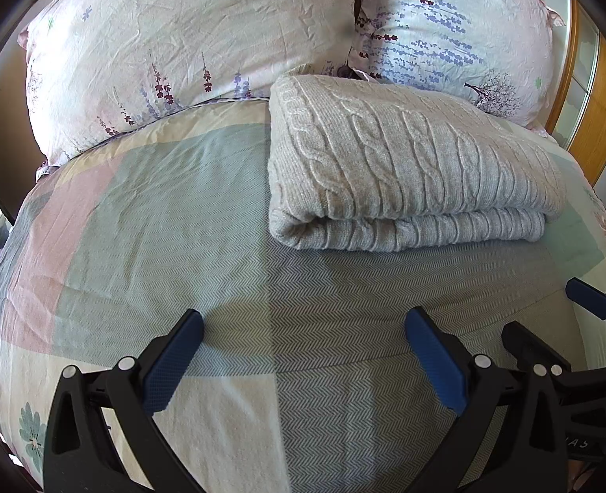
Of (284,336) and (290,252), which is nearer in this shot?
(284,336)

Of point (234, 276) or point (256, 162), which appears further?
point (256, 162)

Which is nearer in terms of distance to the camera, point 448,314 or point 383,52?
point 448,314

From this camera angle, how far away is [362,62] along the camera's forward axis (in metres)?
0.273

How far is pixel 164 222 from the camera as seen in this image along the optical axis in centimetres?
15.2

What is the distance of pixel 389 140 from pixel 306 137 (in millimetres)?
42

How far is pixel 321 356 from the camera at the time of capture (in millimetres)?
101

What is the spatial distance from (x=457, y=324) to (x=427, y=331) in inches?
1.52

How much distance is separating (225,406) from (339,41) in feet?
1.225

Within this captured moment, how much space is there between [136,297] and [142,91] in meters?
0.262

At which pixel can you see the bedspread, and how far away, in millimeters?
[149,231], 147 millimeters

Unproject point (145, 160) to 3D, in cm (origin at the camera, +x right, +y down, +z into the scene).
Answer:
(-16.8, -9.2, 20.7)

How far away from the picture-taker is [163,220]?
0.500 ft

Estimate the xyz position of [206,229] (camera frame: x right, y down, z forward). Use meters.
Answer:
(-0.062, -0.011, 0.146)

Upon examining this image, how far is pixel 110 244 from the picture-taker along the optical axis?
0.141 metres

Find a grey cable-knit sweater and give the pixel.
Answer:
(408, 165)

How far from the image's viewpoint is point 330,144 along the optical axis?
0.354 ft

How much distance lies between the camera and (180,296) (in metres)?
0.118

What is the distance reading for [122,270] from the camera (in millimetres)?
127
